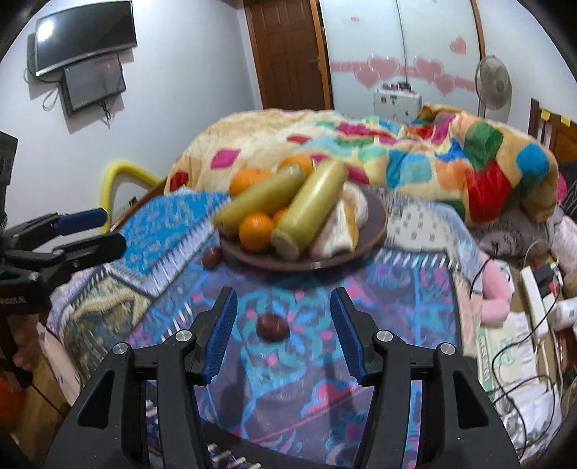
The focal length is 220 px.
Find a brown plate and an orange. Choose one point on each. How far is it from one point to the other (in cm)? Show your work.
Brown plate: at (373, 230), depth ≈ 21.3 cm
Orange: at (255, 230), depth ≈ 21.1 cm
Gap across the image ≈ 11.8 cm
Depth gap = 21.3 - 21.1 = 0.2 cm
Total distance = √(gap across the image² + depth gap²) = √(11.8² + 0.2²) = 11.8 cm
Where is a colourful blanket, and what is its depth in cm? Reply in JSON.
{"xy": [461, 160], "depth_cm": 41.0}
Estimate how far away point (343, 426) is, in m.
0.098
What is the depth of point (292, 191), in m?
0.231
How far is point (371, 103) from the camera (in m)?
1.594
